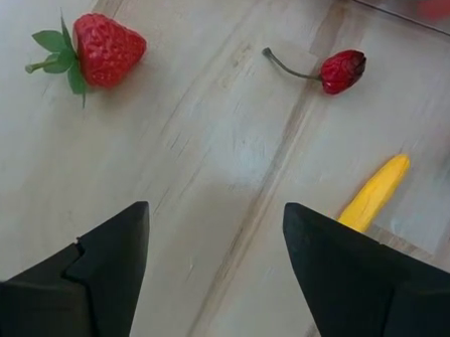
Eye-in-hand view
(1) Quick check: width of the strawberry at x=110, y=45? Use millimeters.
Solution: 28 mm
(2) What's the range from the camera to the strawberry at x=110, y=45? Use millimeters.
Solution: 140 mm
